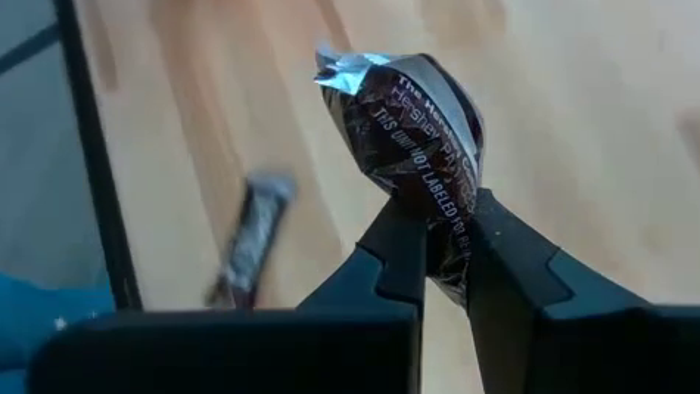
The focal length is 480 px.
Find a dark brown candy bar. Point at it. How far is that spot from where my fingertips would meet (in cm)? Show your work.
Where the fingertips would meet: pixel (456, 215), depth ≈ 10.9 cm
Dark brown candy bar: pixel (410, 143), depth ≈ 8.7 cm
Ahead = object depth - fingertip depth = 8.7 - 10.9 = -2.2 cm
Right of the fingertips ≈ -1.0 cm
Down from the fingertips ≈ -1.7 cm
Distance = √(ahead² + right² + down²) = √((-2.2)² + (-1.0)² + (-1.7)²) = 3.0 cm
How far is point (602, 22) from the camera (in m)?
0.236
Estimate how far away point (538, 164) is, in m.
0.235
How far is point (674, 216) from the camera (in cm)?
21.4
